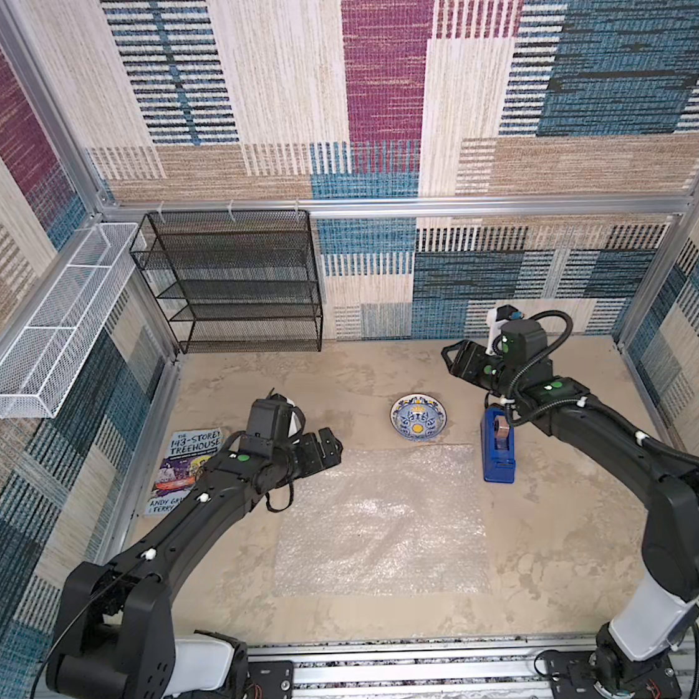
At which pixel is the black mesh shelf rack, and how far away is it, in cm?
(231, 281), 113.4 cm
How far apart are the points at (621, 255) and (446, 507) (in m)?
0.701
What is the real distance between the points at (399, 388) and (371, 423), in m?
0.131
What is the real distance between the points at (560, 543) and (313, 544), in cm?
46.8
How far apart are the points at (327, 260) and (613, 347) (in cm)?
75.7
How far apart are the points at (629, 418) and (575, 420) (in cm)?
58.2
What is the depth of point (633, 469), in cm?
53.4
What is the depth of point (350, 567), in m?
0.867
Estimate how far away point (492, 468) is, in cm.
95.5
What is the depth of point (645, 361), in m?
1.186
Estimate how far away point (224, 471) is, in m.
0.603
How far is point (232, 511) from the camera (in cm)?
57.3
